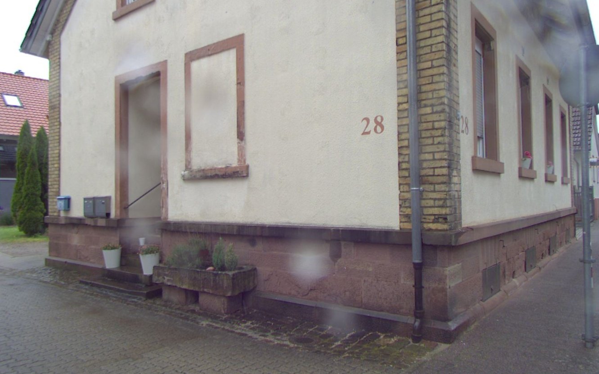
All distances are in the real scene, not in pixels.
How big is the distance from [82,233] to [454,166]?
25.1 feet

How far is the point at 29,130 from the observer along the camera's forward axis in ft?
55.0

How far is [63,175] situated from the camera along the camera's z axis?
982cm

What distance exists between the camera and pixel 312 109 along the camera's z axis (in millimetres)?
5891

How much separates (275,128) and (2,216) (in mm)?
19958

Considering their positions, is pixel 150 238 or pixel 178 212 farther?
pixel 150 238

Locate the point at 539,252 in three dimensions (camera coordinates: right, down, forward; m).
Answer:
(4.45, 1.17, 8.91)

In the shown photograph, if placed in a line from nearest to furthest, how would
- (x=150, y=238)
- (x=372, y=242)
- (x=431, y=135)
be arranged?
(x=431, y=135) < (x=372, y=242) < (x=150, y=238)

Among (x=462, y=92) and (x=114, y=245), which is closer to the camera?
(x=462, y=92)

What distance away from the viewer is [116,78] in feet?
28.0

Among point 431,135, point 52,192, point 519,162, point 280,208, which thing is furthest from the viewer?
point 52,192

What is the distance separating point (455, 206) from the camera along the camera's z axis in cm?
498

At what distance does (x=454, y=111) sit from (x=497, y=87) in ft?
7.18

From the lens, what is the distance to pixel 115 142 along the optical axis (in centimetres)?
852

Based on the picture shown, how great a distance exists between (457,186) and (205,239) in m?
3.65

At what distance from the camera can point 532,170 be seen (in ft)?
28.0

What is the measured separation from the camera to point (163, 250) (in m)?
7.40

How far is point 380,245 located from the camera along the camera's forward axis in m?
5.29

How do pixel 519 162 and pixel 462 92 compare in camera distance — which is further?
pixel 519 162

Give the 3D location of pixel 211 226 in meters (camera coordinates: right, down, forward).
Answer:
(-1.37, 0.58, 6.79)

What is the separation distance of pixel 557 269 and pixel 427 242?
5420mm

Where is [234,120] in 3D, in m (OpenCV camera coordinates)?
(-0.99, -0.97, 6.69)

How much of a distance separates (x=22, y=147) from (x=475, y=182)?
16797mm
